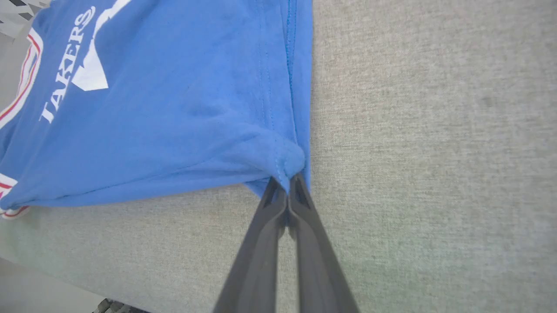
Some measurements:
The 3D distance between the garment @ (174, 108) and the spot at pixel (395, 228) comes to 16.8 cm.
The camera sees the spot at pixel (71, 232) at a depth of 21.1 cm.
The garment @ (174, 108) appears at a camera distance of 16.5 cm.
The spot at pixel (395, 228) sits 10.9 cm from the camera.
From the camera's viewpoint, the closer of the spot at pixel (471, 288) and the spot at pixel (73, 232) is the spot at pixel (471, 288).
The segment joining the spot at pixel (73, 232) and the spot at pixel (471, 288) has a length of 32.0 cm.
